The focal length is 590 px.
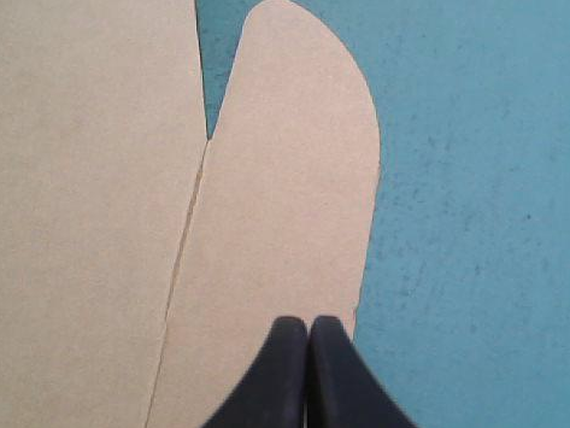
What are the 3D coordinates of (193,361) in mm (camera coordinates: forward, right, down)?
(319, -48, 78)

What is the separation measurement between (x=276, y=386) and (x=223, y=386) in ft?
0.777

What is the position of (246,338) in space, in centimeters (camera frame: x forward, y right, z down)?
(32.2, -2.1, 6.7)

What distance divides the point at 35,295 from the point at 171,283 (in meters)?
0.072

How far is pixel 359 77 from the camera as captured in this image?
1.170 feet

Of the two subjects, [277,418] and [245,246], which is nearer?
[277,418]

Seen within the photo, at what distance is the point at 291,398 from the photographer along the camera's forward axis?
0.088 m

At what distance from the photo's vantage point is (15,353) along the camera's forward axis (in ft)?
1.049

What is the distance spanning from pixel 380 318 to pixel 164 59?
0.649ft

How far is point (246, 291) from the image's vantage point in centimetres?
32.8

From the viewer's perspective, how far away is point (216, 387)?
1.038ft

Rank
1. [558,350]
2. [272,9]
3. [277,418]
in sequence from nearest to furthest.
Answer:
[277,418], [558,350], [272,9]

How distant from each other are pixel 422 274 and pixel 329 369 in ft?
0.803

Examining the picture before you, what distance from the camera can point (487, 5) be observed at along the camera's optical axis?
0.369 meters

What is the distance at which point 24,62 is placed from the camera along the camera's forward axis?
0.358 meters

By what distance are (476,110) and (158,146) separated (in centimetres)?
18.9

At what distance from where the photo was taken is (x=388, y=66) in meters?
0.359

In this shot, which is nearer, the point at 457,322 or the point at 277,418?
the point at 277,418

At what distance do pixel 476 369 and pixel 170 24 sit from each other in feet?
0.875

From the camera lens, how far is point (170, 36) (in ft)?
1.188

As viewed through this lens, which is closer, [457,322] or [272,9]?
[457,322]

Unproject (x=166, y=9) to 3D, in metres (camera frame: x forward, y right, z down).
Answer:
(0.366, -0.072, -0.126)

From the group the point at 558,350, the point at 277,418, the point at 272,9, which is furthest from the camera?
the point at 272,9
